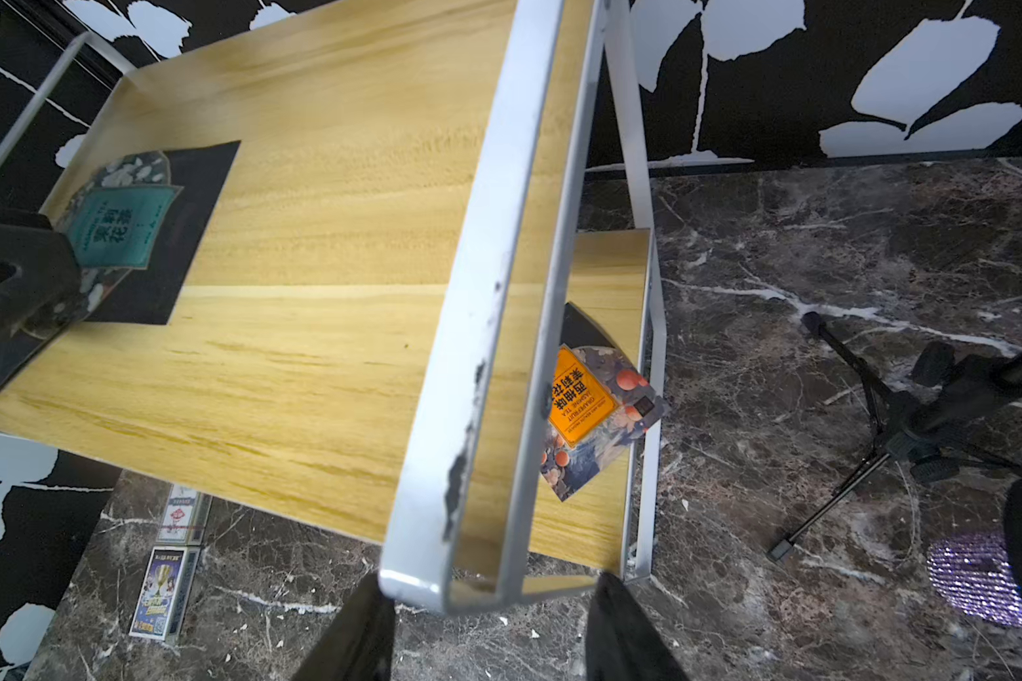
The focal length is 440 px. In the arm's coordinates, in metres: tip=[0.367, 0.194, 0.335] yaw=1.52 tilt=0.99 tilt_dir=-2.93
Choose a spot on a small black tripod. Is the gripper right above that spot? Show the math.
Small black tripod: pixel (981, 396)
Going straight down, the gripper lands at: (485, 588)
Gap right in the image ≈ 0.187 m
Gap up in the image ≈ 0.078 m
Image right, in the arm's axes = (cos(yaw), sin(yaw)) = (cos(1.52), sin(1.52)) = (0.051, 0.999)
Image up, in the arm's axes = (-sin(yaw), cos(yaw)) = (-0.999, 0.051)
Move = gap right * image right + gap up * image up = 0.187 * (0.051, 0.999) + 0.078 * (-0.999, 0.051) = (-0.068, 0.191) m
Target = tip + move = (0.367, 0.194) + (-0.068, 0.191) = (0.299, 0.385) m
Distance to move = sqrt((-0.068)^2 + 0.191^2) = 0.203 m
Lined up (within 0.02 m)? 0.203 >= 0.02, so no
